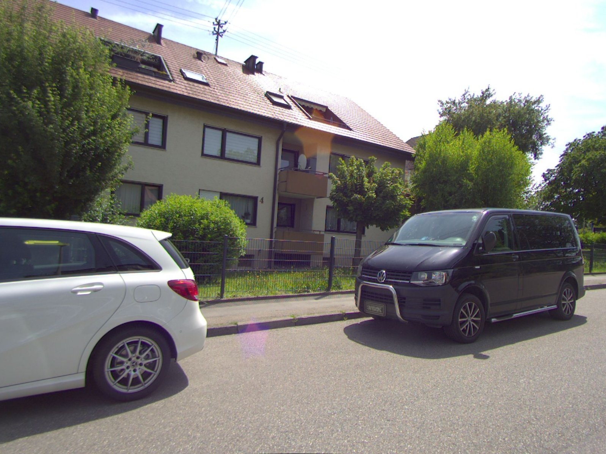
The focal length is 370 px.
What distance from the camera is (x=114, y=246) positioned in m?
3.34

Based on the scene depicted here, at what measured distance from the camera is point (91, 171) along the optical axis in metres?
7.54

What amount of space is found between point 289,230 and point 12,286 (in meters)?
13.9

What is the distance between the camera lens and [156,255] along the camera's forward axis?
3567mm

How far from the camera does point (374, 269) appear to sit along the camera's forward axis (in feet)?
19.0

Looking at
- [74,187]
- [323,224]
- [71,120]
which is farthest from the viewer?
[323,224]

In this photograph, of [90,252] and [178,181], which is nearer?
[90,252]

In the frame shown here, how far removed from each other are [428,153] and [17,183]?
1682 cm

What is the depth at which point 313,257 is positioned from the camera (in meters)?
18.6

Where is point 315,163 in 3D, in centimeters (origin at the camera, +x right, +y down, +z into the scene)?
(62, -303, 1854)

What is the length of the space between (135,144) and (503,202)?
16529mm

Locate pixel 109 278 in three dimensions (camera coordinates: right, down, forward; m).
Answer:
(-1.69, 0.43, 3.25)

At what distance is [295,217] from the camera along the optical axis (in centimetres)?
1931

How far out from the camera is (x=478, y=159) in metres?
17.7

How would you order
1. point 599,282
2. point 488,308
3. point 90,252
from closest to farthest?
point 90,252, point 488,308, point 599,282

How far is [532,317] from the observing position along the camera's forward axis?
22.7 feet

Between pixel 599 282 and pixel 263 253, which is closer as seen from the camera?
pixel 599 282

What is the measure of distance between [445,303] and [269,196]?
1301 centimetres

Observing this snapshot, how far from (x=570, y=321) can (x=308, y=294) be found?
15.8 feet

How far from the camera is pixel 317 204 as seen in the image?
1865 centimetres

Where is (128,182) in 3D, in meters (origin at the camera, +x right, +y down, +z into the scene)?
(-6.60, -1.63, 14.05)

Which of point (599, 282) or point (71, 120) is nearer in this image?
point (71, 120)

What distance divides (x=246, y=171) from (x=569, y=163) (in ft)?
89.4
